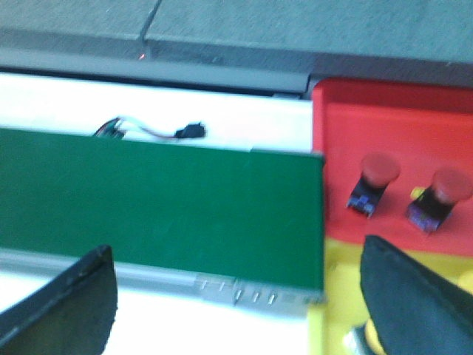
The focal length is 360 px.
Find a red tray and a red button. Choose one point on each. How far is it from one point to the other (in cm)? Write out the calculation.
Red tray: pixel (417, 123), depth ~ 50.3 cm
Red button: pixel (380, 168), depth ~ 37.0 cm
Offset across the image ~ 12.1 cm
Depth offset = 50.3 - 37.0 = 13.3 cm
Straight-line distance = sqrt(offset across the image**2 + depth offset**2) = sqrt(12.1**2 + 13.3**2) = 18.0 cm
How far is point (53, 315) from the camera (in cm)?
7.8
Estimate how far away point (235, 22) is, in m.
0.494
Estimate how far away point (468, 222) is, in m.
0.417
